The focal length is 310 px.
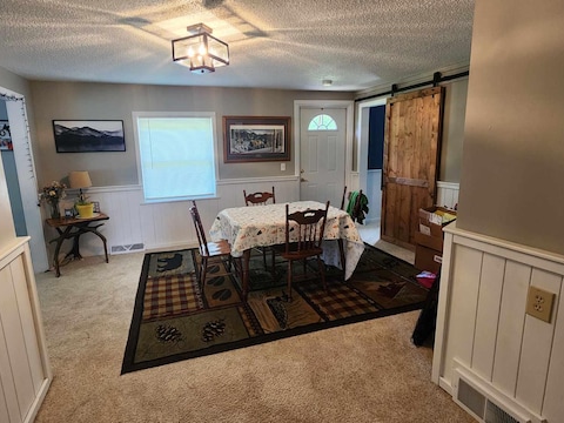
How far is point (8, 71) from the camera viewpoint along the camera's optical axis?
301cm

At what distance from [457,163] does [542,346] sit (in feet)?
8.70

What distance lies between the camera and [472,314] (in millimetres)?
1640

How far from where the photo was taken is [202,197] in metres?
4.54

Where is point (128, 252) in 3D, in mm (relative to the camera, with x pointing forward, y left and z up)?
(4123, 2116, -557)

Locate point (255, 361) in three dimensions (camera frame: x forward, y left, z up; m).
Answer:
(2.00, 0.18, -0.97)

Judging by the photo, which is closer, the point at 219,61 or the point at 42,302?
the point at 219,61

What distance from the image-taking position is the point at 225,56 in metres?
2.28

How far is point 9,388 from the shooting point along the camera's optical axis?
52.6 inches

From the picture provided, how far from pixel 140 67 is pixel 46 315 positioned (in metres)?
2.54

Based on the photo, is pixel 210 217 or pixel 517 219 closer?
pixel 517 219

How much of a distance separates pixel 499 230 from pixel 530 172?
29cm

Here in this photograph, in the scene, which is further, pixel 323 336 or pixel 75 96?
pixel 75 96

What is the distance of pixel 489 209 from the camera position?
4.95ft

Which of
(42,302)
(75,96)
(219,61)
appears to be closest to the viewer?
(219,61)

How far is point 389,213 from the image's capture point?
457 centimetres

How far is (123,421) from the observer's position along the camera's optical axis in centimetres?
154

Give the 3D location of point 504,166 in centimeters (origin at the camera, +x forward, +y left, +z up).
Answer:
(142, -96, 20)

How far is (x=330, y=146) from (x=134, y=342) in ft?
13.6

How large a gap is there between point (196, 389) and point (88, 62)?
3.08 metres

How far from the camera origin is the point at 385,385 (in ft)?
6.00

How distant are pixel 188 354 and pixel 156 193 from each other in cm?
288

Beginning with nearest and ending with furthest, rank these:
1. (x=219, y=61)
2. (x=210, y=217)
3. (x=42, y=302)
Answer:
(x=219, y=61), (x=42, y=302), (x=210, y=217)
